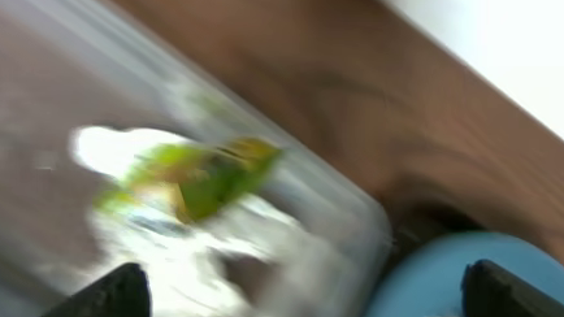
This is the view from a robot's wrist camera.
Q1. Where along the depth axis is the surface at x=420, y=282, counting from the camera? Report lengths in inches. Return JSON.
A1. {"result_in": 10.5}

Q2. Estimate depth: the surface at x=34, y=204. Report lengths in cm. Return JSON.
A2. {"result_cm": 24.6}

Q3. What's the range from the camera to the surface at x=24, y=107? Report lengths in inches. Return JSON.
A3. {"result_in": 9.9}

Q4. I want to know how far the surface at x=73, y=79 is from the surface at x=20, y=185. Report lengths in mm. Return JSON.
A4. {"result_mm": 67}

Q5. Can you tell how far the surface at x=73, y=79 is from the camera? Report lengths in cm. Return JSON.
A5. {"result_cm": 25.9}

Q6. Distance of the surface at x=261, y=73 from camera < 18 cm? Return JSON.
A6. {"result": false}

